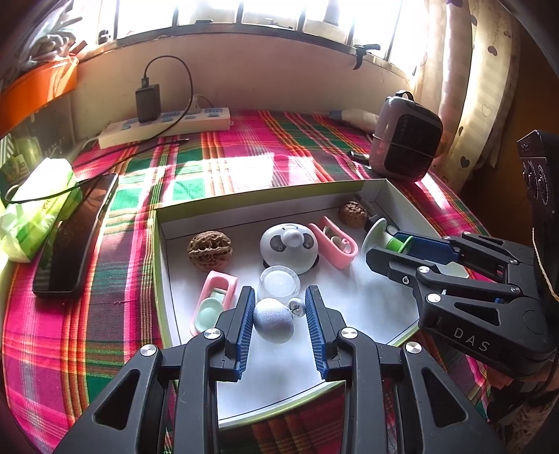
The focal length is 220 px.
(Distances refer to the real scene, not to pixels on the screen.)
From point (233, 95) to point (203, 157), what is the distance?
254 millimetres

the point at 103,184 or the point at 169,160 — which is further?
the point at 169,160

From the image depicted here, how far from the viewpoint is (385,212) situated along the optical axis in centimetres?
23.7

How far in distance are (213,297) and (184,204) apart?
7.9 centimetres

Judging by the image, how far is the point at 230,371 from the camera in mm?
65

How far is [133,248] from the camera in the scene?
156 mm

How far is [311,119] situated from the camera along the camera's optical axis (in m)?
0.462

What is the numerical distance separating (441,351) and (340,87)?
0.581 m

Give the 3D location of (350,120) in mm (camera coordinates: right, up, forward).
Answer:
(171, 283, 447)

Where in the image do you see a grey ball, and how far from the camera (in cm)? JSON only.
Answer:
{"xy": [273, 320], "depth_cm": 10.0}

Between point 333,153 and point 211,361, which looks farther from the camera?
point 333,153

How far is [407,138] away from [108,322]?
15.69 inches

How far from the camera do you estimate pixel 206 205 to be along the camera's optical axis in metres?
0.162

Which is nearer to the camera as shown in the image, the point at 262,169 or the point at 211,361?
the point at 211,361

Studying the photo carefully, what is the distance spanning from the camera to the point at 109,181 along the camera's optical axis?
0.190 m

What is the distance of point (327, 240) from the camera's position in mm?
171

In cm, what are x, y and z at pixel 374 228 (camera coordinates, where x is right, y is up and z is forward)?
(6.9, 0.6, 14.7)

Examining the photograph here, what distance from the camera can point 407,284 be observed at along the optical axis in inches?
4.52
